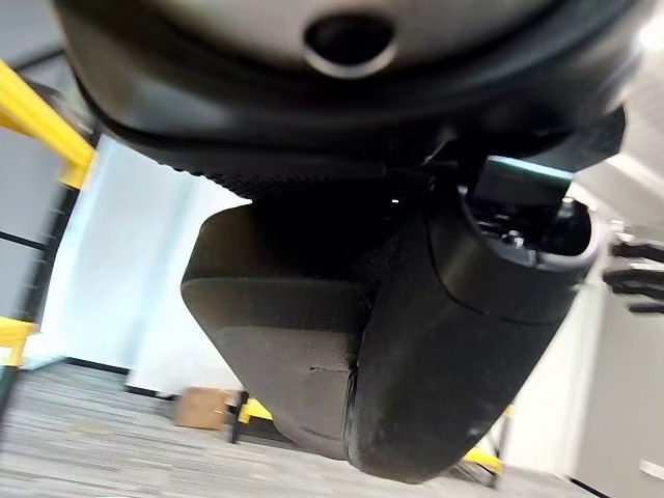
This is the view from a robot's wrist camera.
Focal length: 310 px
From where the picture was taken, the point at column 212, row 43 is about 1.9 in away.
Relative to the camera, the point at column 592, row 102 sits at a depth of 1.8 in.
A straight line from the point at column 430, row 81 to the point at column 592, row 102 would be 1.0 in long.
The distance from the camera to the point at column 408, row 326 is 2.5 in.
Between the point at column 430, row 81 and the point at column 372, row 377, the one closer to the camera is the point at column 430, row 81.
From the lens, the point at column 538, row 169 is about 2.1 in away.
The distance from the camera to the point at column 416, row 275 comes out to 2.4 in.
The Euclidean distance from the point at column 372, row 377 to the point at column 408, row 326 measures 0.8 in.
